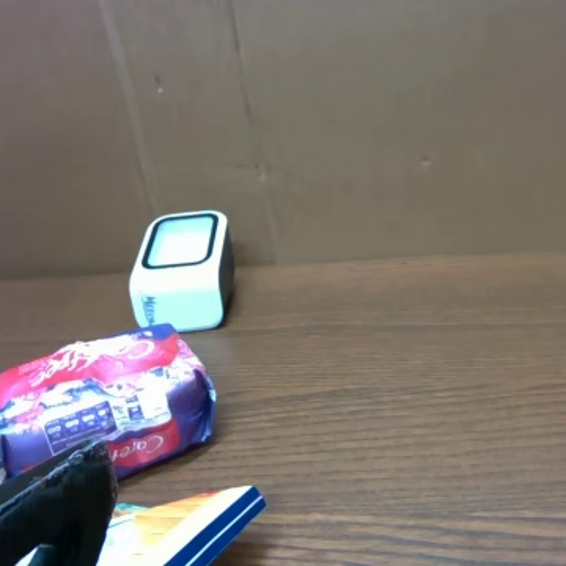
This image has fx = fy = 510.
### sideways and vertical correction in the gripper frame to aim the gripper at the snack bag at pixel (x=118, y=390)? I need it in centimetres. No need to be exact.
15 cm left, 13 cm down

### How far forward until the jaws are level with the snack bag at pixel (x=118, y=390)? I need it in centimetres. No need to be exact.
19 cm

